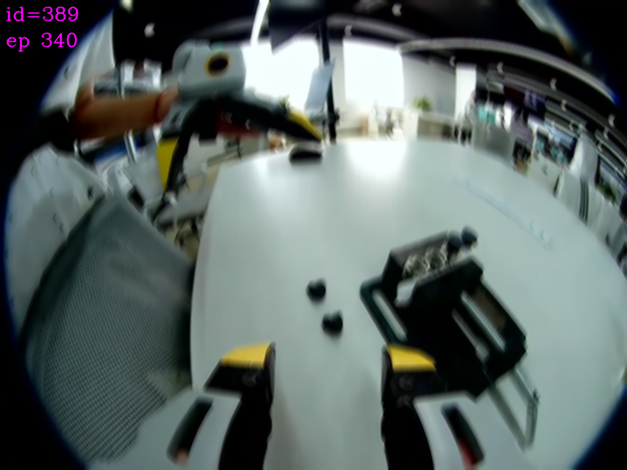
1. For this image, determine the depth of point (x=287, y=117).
I'd say 17.7 cm.
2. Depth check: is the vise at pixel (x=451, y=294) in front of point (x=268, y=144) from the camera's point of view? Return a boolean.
True
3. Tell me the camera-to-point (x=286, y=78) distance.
Close to 300.4 cm.
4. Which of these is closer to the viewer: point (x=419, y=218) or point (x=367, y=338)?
Point (x=367, y=338) is the nearer one.
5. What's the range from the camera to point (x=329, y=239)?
The camera is 27.0 cm from point (x=329, y=239).
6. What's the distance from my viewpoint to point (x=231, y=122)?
The depth is 20.8 cm.
